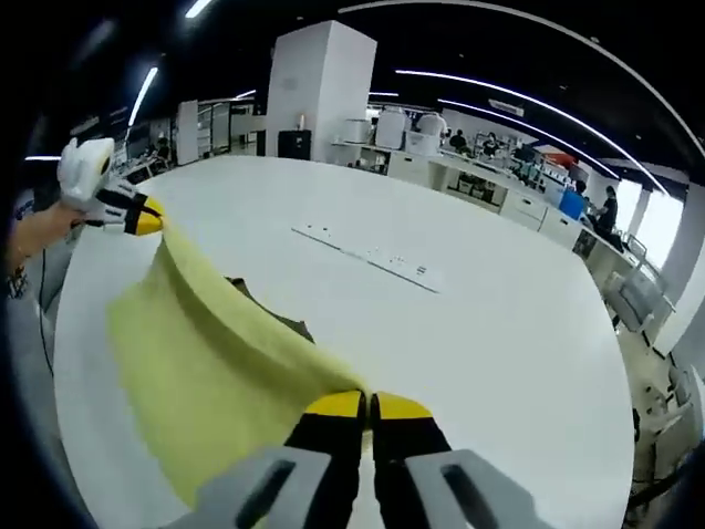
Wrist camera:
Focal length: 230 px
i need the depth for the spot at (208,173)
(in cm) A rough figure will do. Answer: 91 cm
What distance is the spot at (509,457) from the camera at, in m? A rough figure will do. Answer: 0.12 m
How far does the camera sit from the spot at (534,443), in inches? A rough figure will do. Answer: 5 in
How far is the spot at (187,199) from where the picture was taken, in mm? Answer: 589 mm
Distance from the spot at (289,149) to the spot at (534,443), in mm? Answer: 2833 mm
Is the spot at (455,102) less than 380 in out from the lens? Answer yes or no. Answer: yes
